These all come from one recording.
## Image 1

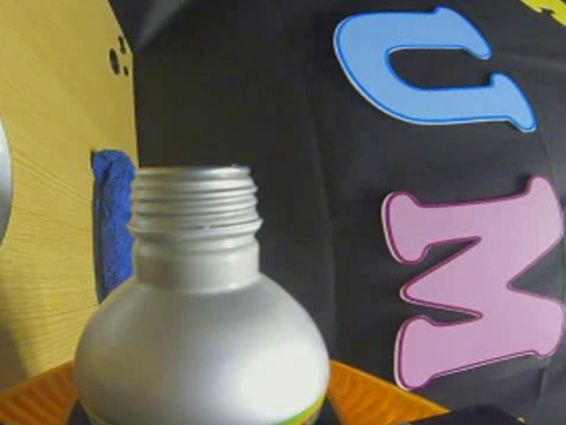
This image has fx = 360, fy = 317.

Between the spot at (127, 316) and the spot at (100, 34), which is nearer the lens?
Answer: The spot at (127, 316).
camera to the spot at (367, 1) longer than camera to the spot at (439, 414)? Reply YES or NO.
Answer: YES.
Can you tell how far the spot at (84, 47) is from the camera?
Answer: Around 0.29 metres.
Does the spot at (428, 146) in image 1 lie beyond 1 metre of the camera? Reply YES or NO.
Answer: NO.
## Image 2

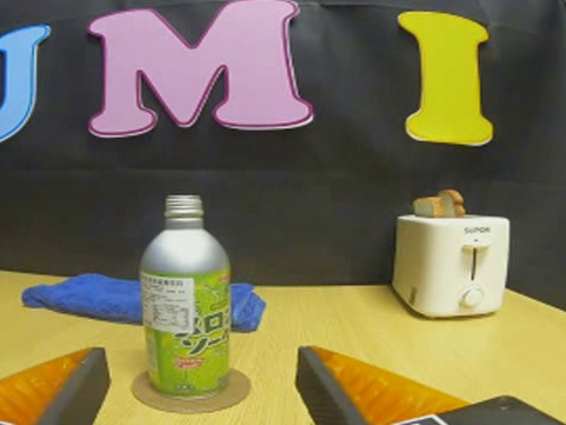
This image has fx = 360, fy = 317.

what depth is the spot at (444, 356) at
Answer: Around 0.31 metres.
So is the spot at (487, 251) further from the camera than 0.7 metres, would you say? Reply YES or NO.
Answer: NO.
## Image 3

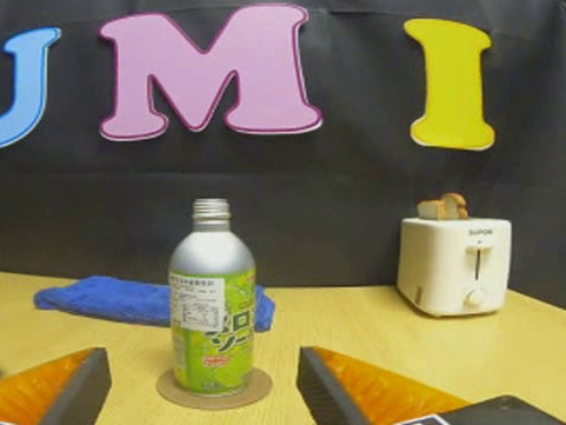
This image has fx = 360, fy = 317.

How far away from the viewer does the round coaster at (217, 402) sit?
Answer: Around 0.24 metres.
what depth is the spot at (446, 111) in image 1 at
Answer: Around 0.44 metres.
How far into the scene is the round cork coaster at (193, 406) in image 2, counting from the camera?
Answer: Around 0.22 metres.
